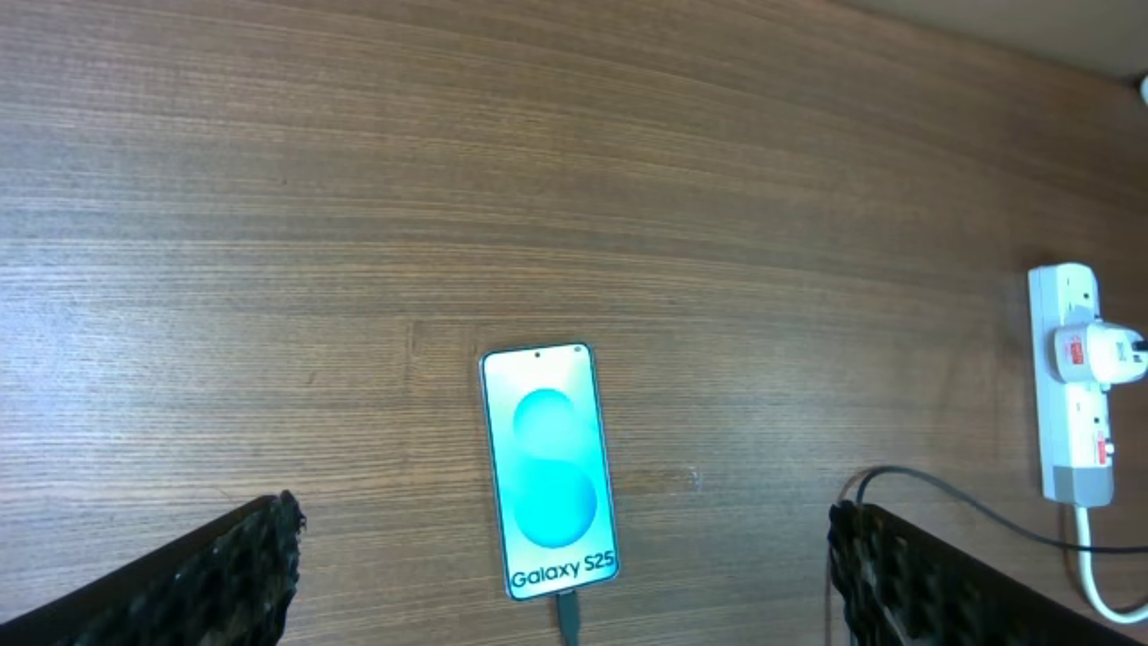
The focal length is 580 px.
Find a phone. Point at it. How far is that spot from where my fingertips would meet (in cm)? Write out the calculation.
Where the fingertips would meet: pixel (569, 530), depth: about 9.5 cm
Phone: pixel (540, 384), depth: about 34.8 cm
Forward = object depth - fingertip depth = 34.8 - 9.5 = 25.3 cm
Right of the fingertips: about -2.0 cm
Down from the fingertips: about 0.2 cm
Total distance = sqrt(forward^2 + right^2 + down^2) = sqrt(25.3^2 + (-2.0)^2 + 0.2^2) = 25.4 cm
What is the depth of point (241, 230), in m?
0.31
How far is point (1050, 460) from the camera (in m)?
0.49
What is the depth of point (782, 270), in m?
0.43
